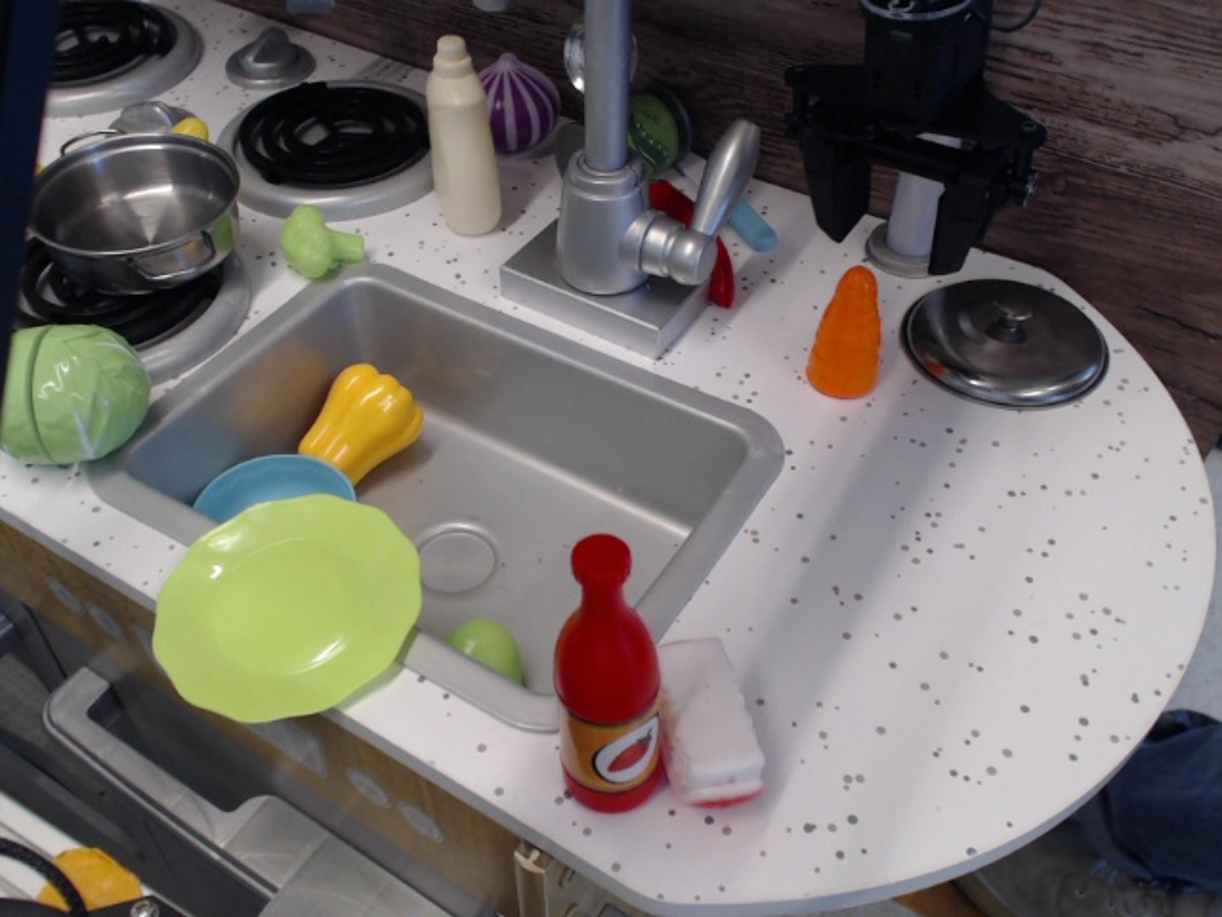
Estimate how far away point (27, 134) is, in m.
0.15
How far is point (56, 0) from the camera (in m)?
0.14
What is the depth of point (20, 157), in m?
0.15
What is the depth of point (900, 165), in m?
0.45
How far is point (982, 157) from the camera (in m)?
0.42
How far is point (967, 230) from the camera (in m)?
0.44
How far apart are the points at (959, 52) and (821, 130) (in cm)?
5.9
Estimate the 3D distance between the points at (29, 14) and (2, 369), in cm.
4.7
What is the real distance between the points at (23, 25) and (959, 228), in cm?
36.3
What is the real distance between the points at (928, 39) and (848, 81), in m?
0.05
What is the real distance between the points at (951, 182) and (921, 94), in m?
0.04
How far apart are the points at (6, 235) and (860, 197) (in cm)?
39.8
